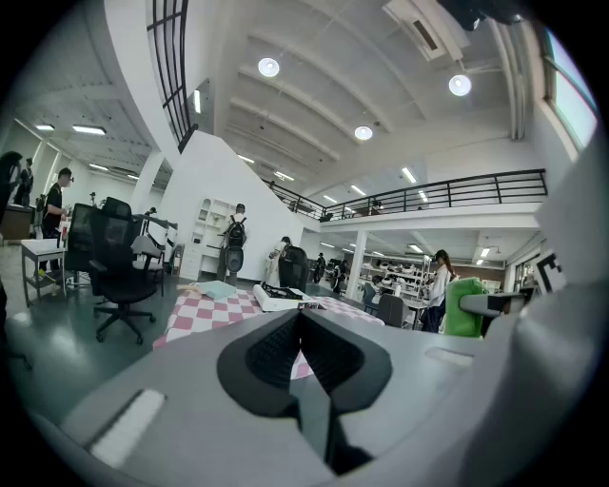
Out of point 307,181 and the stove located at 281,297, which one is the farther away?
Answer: point 307,181
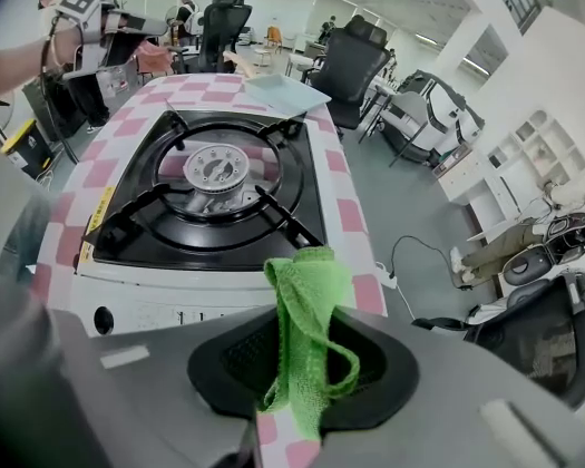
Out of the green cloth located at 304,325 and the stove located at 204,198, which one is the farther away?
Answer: the stove
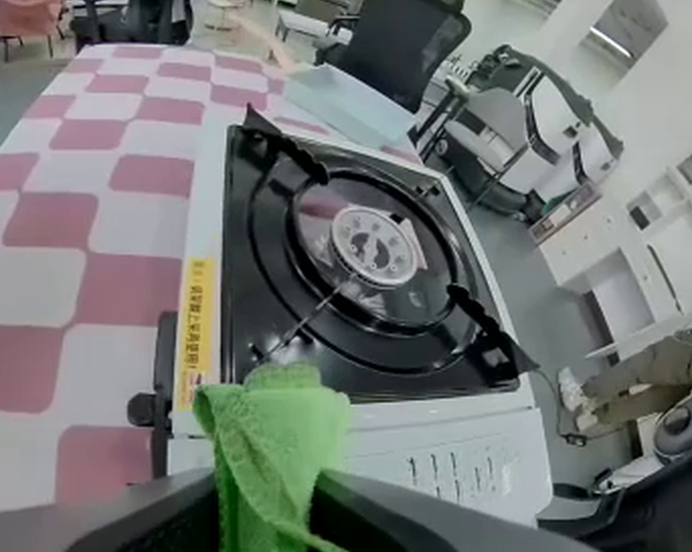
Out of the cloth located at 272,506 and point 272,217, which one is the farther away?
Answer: point 272,217
